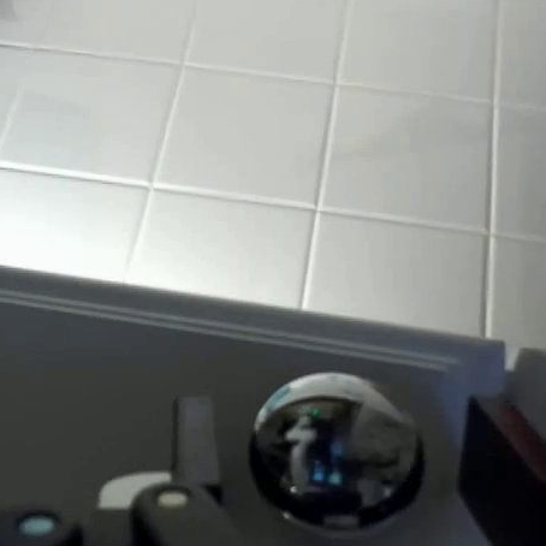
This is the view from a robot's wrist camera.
**Question:** I'm about to grab the shiny round knob at (x=337, y=457). How wide is it?
**Answer:** Somewhere near 33 mm.

**Question:** Looking at this photo, what's the depth of the shiny round knob at (x=337, y=457)?
**Answer:** The shiny round knob at (x=337, y=457) sits about 169 mm away.

